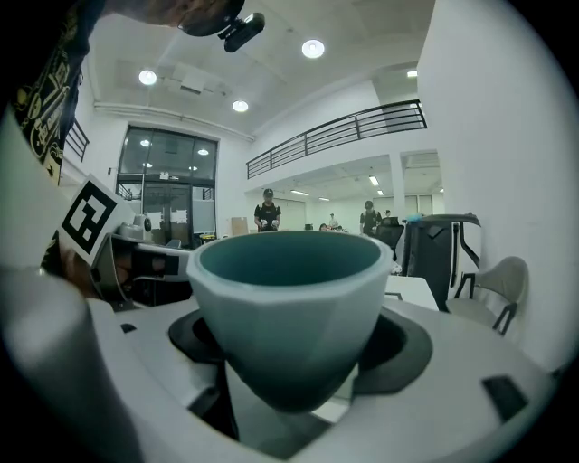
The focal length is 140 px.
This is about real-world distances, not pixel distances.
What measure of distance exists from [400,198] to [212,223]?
6.149 metres

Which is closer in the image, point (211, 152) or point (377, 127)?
point (377, 127)

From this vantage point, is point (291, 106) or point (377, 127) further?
point (291, 106)

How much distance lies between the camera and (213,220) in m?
5.243

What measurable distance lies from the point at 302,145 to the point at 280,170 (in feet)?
3.680

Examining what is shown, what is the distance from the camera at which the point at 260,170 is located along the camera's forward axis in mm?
5273

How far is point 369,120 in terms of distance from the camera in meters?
2.471

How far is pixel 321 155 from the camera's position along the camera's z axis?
10.866 feet

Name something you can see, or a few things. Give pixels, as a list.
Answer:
- cup [289, 307]

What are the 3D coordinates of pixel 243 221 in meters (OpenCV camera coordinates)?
(-2.081, -0.355, 5.694)

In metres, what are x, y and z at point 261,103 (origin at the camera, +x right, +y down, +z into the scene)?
(-1.096, -4.406, 3.738)

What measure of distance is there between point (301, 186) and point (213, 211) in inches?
149.47

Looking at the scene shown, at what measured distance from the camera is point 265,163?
5024mm

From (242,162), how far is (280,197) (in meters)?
2.557

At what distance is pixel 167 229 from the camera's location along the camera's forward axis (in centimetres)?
391.1

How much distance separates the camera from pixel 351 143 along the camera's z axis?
2.745 m

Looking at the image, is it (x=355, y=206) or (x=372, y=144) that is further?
(x=355, y=206)

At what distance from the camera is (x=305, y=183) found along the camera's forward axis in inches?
194.95
